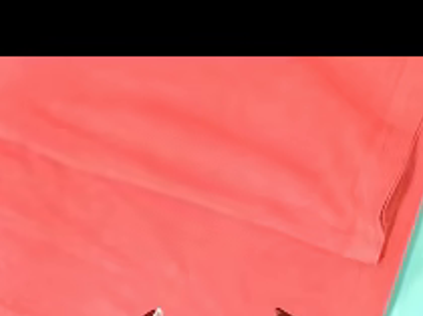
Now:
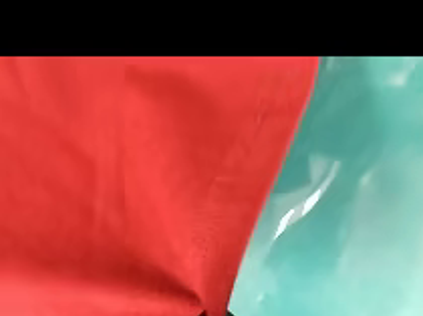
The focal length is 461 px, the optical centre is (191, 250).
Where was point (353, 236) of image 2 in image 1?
out of view
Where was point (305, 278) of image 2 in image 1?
out of view
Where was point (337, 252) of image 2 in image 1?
out of view
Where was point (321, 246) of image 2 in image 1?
out of view
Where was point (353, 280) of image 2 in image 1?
out of view
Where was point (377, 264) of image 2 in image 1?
out of view
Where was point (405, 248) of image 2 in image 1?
out of view
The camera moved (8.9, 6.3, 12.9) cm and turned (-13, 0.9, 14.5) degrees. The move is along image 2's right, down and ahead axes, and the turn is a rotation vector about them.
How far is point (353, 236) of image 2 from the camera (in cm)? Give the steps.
Same point in image 1: out of view, so can't triangulate
Estimated depth: about 26.4 cm
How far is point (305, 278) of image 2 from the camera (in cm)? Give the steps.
Same point in image 1: out of view, so can't triangulate
Estimated depth: about 28.7 cm
